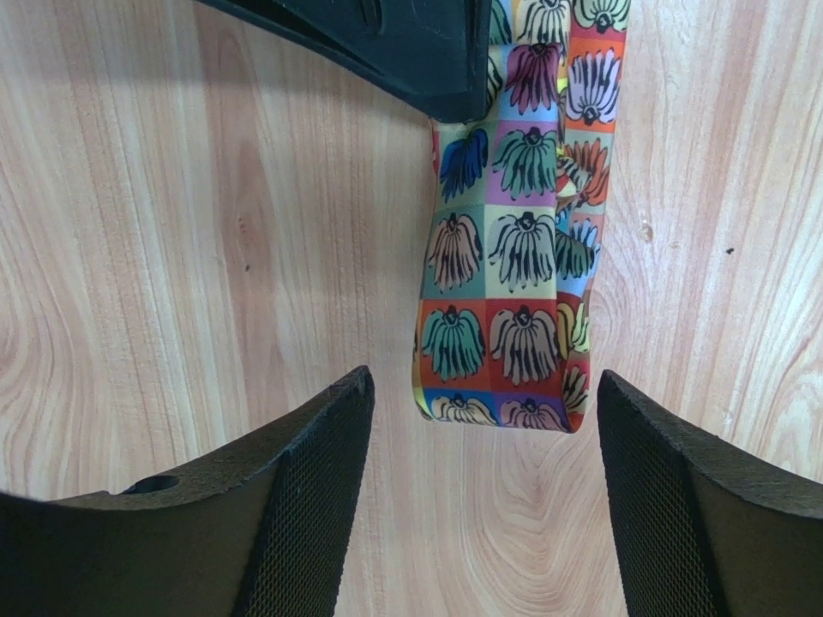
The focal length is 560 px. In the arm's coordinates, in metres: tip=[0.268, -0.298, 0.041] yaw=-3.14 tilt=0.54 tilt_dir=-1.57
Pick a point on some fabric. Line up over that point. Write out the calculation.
Fabric: pixel (500, 374)
Going straight down, the gripper lands at: (484, 384)
Offset right in the picture ≈ 0.004 m
Offset up in the picture ≈ 0.008 m
Picture right, in the arm's axes = (cos(yaw), sin(yaw)) = (cos(-3.14), sin(-3.14)) = (-1.000, -0.002)
Picture up, in the arm's axes = (-sin(yaw), cos(yaw)) = (0.002, -1.000)
Move = offset right × picture right + offset up × picture up = 0.004 × (-1.000, -0.002) + 0.008 × (0.002, -1.000) = (-0.004, -0.008) m
Target = tip + move = (0.268, -0.298) + (-0.004, -0.008) = (0.264, -0.306) m
Length of the move = √((-0.004)² + (-0.008)²) = 0.009 m
Lined up already (within 0.02 m)? 0.009 < 0.02, so yes
